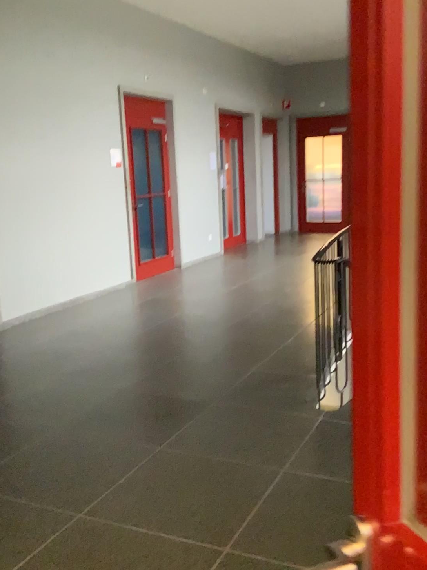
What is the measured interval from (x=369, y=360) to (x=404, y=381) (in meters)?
0.05

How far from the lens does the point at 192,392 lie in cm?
412

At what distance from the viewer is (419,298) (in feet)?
1.98

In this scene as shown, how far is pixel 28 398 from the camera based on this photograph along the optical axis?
4.10m

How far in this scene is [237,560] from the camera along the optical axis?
235 cm

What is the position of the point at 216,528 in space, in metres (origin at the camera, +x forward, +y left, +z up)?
(2.57, -0.01, -0.99)

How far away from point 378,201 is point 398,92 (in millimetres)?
96

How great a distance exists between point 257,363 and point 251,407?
88 cm

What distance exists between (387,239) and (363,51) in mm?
171

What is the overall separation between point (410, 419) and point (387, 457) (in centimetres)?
7

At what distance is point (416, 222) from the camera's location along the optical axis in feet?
1.92

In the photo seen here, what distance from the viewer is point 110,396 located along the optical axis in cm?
411

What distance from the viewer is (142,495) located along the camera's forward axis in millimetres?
2850

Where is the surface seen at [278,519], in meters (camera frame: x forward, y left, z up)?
(2.60, -0.27, -0.97)

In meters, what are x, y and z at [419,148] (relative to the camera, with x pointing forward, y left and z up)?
(0.56, -0.19, 0.12)

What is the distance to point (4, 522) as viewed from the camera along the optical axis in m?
2.69

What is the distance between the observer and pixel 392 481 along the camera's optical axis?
0.60m
